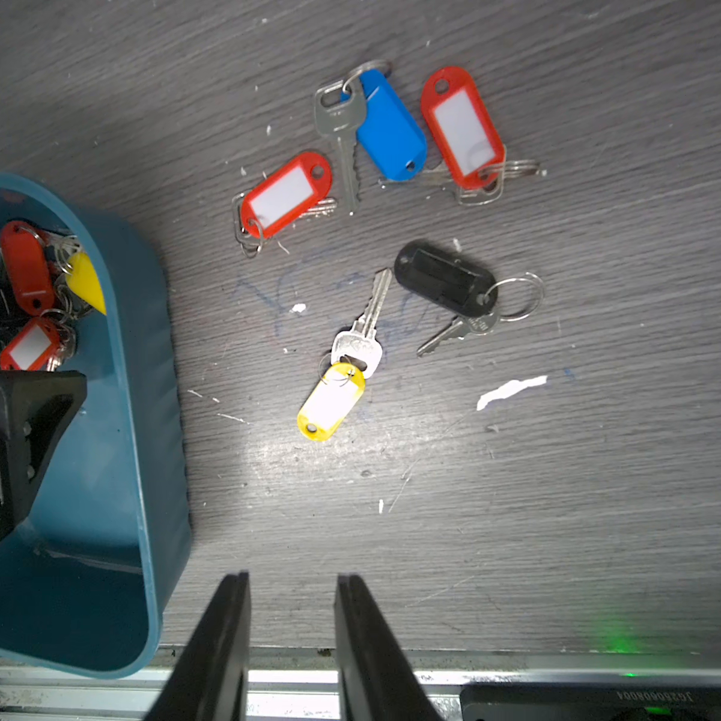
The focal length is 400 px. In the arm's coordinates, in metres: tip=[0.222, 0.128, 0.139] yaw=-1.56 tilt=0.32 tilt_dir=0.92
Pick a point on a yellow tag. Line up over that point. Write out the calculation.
Yellow tag: at (334, 396)
Spot straight below the gripper: (369, 396)
Error right in the image ≈ -0.018 m
Error up in the image ≈ 0.000 m
Image right, in the arm's axes = (cos(yaw), sin(yaw)) = (cos(-1.56), sin(-1.56)) = (0.011, -1.000)
Image up, in the arm's axes = (-sin(yaw), cos(yaw)) = (1.000, 0.011)
Move = error right · image right + error up · image up = -0.018 · (0.011, -1.000) + 0.000 · (1.000, 0.011) = (0.000, 0.018) m
Target = tip + move = (0.222, 0.128) + (0.000, 0.018) = (0.222, 0.146) m
Length of the move = √(0.000² + 0.018²) = 0.018 m
Lined up to begin with (within 0.02 m)? 0.018 < 0.02, so yes
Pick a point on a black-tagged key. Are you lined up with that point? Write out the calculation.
Black-tagged key: at (431, 271)
Spot straight below the gripper: (369, 396)
Error right in the image ≈ 0.027 m
Error up in the image ≈ 0.062 m
Image right, in the arm's axes = (cos(yaw), sin(yaw)) = (cos(-1.56), sin(-1.56)) = (0.011, -1.000)
Image up, in the arm's axes = (-sin(yaw), cos(yaw)) = (1.000, 0.011)
Move = error right · image right + error up · image up = 0.027 · (0.011, -1.000) + 0.062 · (1.000, 0.011) = (0.062, -0.026) m
Target = tip + move = (0.222, 0.128) + (0.062, -0.026) = (0.284, 0.102) m
Length of the move = √(0.062² + (-0.026)²) = 0.067 m
Lined up (within 0.02 m)? 0.067 ≥ 0.02, so no
